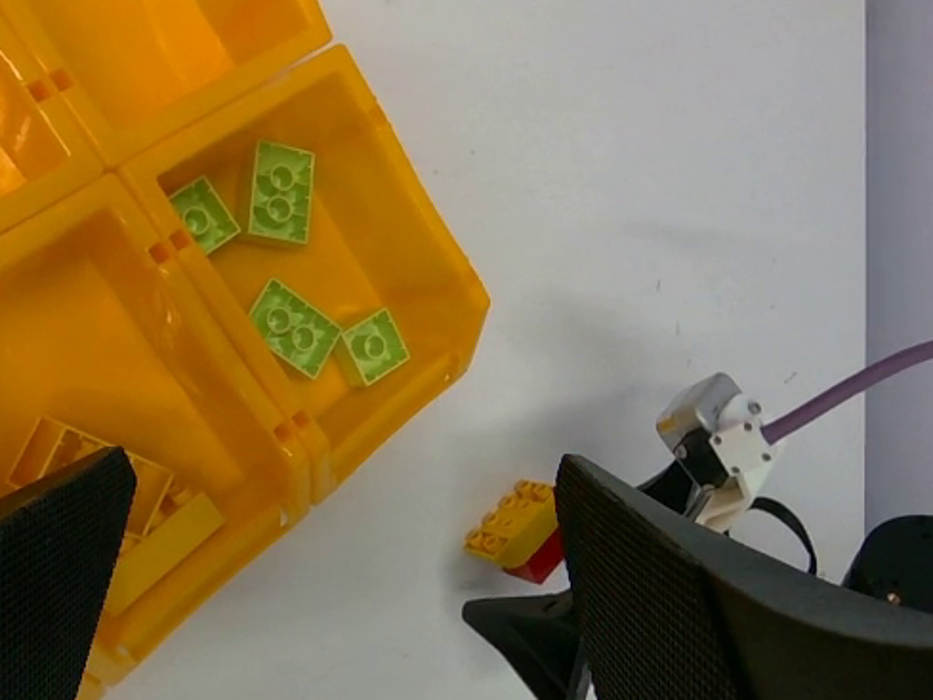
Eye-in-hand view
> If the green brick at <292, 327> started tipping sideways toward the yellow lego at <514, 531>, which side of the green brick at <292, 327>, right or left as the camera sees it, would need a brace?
right
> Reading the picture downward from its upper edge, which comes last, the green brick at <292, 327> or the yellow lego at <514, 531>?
the yellow lego
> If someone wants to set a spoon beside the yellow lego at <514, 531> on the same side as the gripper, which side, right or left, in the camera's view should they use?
left
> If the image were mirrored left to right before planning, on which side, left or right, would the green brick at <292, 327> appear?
right
